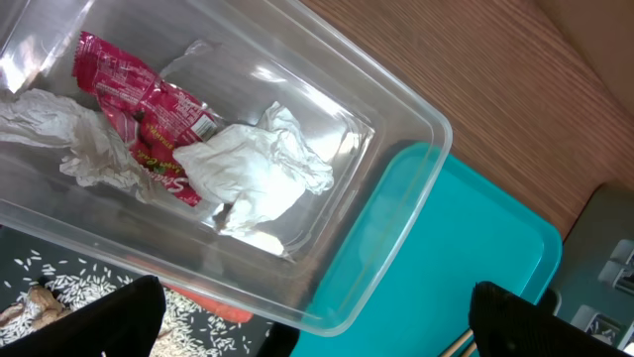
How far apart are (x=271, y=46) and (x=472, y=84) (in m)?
0.228

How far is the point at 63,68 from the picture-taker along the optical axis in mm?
247

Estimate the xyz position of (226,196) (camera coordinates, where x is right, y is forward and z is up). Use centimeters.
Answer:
(-7.3, 25.6, -1.4)

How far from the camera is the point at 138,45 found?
0.258m

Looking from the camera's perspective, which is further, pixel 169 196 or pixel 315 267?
pixel 315 267

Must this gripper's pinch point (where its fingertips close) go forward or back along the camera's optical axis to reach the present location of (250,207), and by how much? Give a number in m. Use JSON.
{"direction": "forward", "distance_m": 0.170}

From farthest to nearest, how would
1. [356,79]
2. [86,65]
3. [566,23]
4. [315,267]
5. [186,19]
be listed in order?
1. [566,23]
2. [315,267]
3. [356,79]
4. [186,19]
5. [86,65]

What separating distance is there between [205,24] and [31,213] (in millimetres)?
201

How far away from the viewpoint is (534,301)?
0.430 metres

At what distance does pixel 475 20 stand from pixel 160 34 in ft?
1.037

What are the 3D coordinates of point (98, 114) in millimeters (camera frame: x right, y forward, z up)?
(-164, 238, 48)

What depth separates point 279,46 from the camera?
285mm

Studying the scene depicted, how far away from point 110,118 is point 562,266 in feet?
1.811

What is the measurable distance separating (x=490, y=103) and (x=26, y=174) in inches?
17.86

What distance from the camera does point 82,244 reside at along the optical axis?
0.604 ft

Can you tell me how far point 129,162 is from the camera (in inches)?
9.57

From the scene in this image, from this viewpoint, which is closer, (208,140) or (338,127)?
(208,140)

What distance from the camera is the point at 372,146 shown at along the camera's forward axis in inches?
13.20

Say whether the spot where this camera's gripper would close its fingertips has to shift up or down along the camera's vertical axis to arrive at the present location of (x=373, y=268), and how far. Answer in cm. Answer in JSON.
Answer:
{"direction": "down", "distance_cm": 3.4}

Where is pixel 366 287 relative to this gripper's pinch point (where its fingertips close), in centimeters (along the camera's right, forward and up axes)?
(3.7, 14.7, -4.7)

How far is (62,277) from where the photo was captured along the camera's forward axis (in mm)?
269

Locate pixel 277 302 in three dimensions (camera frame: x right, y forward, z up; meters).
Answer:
(-0.042, 0.333, -0.128)

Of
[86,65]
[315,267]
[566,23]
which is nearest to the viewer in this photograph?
[86,65]

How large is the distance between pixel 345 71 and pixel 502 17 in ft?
0.673

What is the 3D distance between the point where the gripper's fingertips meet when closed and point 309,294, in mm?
265

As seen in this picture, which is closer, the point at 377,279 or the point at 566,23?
the point at 377,279

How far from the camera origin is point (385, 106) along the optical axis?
326 mm
